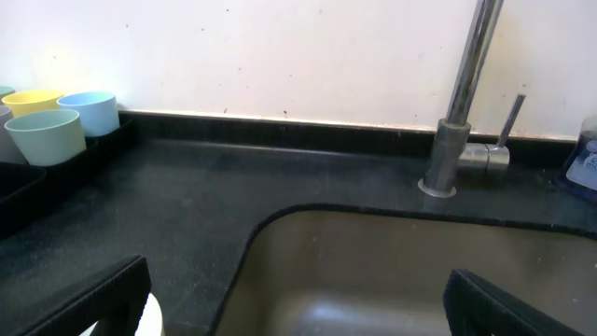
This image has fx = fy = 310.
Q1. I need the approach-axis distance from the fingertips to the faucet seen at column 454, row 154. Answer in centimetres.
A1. roughly 27 centimetres

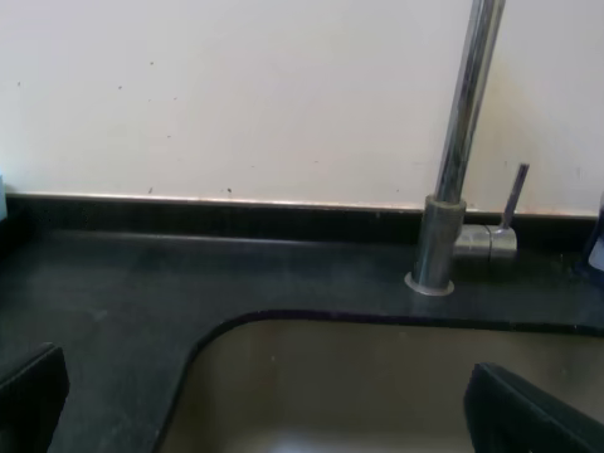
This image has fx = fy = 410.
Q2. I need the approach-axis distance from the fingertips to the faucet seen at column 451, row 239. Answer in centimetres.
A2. roughly 27 centimetres

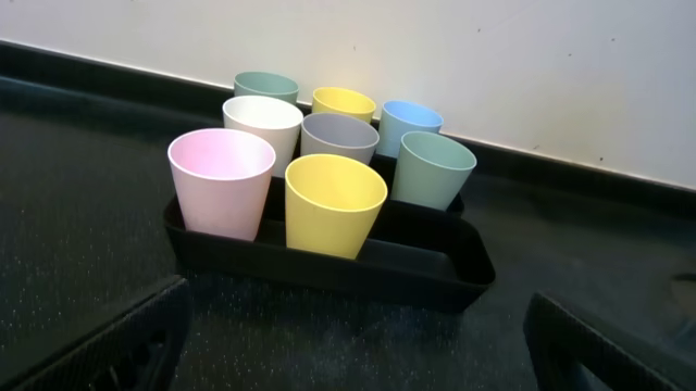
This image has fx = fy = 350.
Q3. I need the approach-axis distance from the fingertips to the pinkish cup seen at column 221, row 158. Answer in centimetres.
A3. roughly 19 centimetres

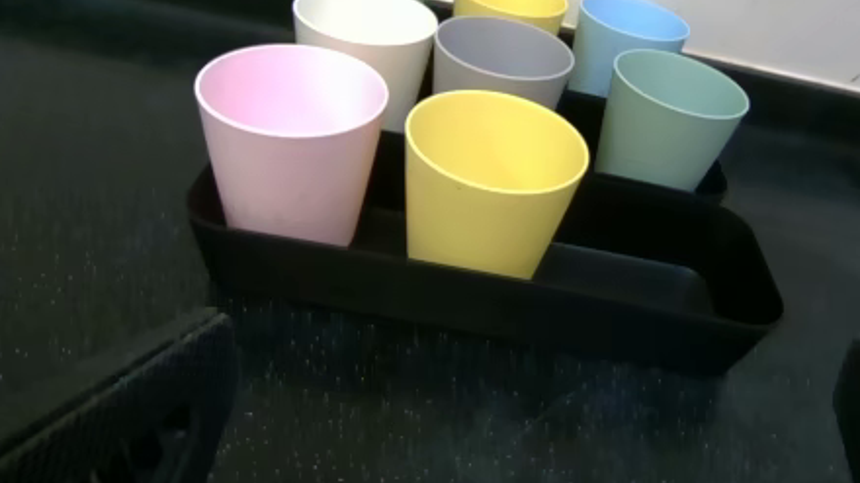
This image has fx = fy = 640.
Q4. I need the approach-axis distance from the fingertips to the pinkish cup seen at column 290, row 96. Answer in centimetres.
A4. roughly 19 centimetres

